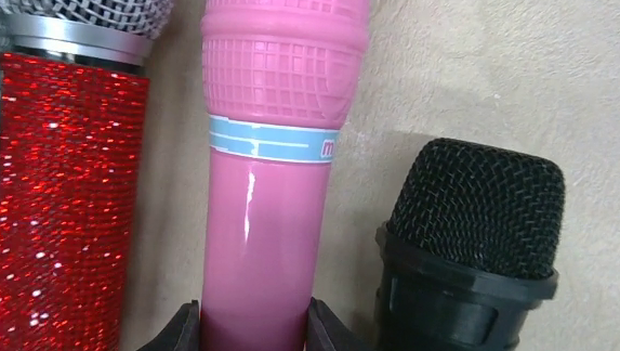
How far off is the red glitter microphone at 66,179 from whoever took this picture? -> approximately 4.6in
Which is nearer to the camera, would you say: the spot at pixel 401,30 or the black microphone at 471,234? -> the black microphone at 471,234
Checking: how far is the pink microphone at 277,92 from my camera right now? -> approximately 4.2in
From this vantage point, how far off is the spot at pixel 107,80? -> approximately 4.6in
